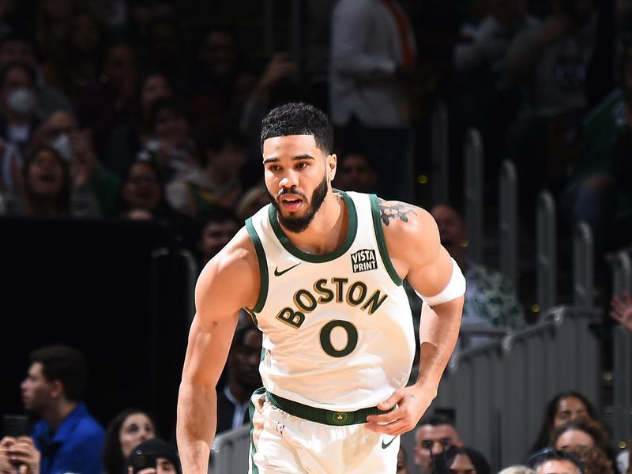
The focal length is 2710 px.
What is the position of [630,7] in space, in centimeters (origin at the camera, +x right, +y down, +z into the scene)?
(246, -180, 2125)

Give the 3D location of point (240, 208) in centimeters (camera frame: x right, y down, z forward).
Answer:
(-50, -18, 1783)

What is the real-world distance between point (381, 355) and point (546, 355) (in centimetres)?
802

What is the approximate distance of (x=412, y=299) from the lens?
648 inches

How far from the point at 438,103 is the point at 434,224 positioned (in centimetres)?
1126

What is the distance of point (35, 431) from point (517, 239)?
240 inches

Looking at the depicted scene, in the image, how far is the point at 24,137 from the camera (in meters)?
20.7

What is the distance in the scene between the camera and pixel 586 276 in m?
17.8

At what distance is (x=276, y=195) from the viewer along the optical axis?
8.57 m

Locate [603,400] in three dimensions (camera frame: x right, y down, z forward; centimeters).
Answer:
(190, 108, 1795)

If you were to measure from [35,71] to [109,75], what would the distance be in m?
0.91

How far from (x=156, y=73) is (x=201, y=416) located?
13.9 metres

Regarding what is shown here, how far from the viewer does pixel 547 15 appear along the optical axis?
70.8 feet

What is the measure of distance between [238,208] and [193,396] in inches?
362

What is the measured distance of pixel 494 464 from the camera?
1582cm

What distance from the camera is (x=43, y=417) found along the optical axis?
1580 centimetres

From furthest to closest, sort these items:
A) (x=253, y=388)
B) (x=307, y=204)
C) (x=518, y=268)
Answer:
(x=518, y=268) > (x=253, y=388) > (x=307, y=204)

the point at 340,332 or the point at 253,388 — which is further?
the point at 253,388

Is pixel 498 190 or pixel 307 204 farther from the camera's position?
pixel 498 190

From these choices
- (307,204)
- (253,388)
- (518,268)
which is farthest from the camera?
(518,268)

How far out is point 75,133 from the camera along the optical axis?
64.7ft

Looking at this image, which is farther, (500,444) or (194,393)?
(500,444)

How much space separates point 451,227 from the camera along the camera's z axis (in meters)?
17.4
